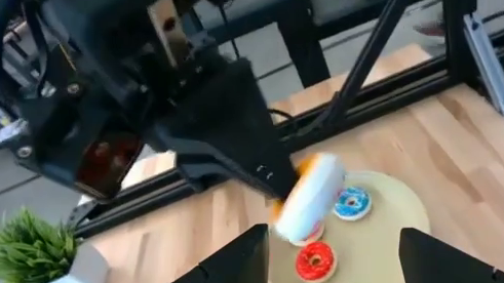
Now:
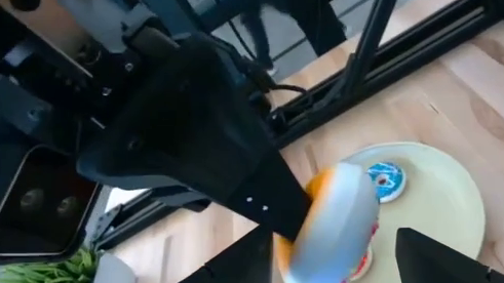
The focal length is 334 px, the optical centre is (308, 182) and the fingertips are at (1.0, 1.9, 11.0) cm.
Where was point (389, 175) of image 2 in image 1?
[358, 198]
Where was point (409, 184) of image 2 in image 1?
[373, 207]
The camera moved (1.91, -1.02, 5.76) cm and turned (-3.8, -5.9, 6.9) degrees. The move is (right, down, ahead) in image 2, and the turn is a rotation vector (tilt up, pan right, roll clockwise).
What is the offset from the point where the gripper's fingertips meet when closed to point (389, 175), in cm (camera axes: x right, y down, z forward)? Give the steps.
Match in image 1: (358, 198)
Lens distortion: small
Corrected for the turn = (358, 198) rotated by (3.8, 5.9, -6.9) degrees = (394, 168)
Shift in y = 168 - 175 = -7 px, too small to triangulate
Depth by eye ≈ 36.2 cm
Right of the camera = (x - centre x) * depth / focal length = (389 - 308) * 36.2 / 334 = 8.8 cm
Down from the camera = (y - centre y) * depth / focal length = (175 - 182) * 36.2 / 334 = -0.8 cm
Offset = (right, down, depth) - fingertips = (8.8, -0.8, 36.2) - (1.0, 1.9, 11.0) = (7.8, -2.7, 25.2) cm
Would closing now pinch that exact spot? no
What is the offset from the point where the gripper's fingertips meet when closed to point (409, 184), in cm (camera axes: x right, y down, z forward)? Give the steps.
Match in image 1: (373, 207)
Lens distortion: small
Corrected for the turn = (373, 207) rotated by (3.8, 5.9, -6.9) degrees = (411, 175)
Shift in y = 175 - 184 = -9 px, too small to triangulate
Depth by eye ≈ 35.7 cm
Right of the camera = (x - centre x) * depth / focal length = (409 - 308) * 35.7 / 334 = 10.8 cm
Down from the camera = (y - centre y) * depth / focal length = (184 - 182) * 35.7 / 334 = 0.2 cm
Offset = (right, down, depth) - fingertips = (10.8, 0.2, 35.7) - (1.0, 1.9, 11.0) = (9.8, -1.7, 24.7) cm
Would closing now pinch that exact spot? no
